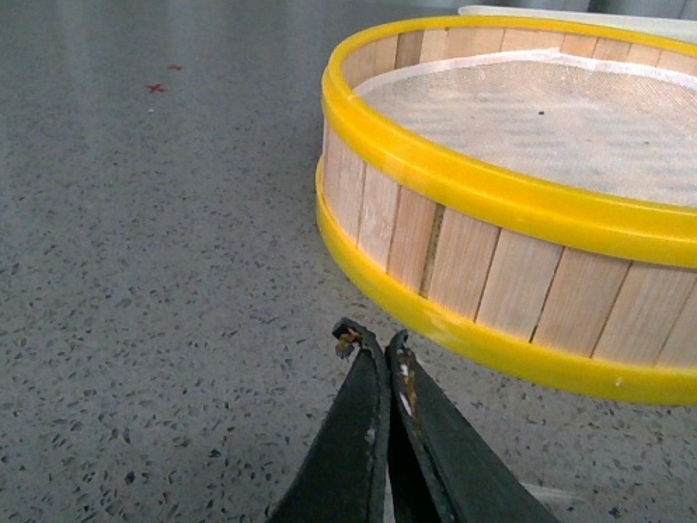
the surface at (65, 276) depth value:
8.0 in
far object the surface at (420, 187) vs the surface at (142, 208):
The surface at (142, 208)
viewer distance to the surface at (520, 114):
11.7 in
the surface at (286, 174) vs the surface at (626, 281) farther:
The surface at (286, 174)
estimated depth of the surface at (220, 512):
5.4 in
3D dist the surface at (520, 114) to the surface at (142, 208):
7.8 in
